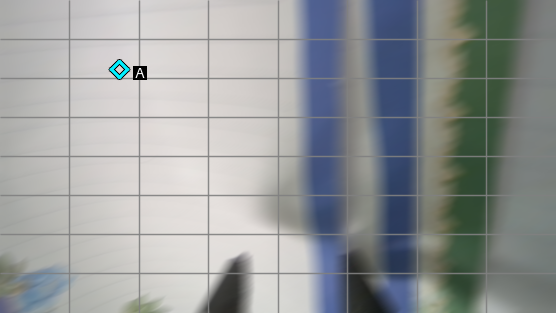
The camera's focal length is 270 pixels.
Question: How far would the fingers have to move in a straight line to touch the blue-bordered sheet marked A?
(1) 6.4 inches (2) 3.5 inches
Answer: 2

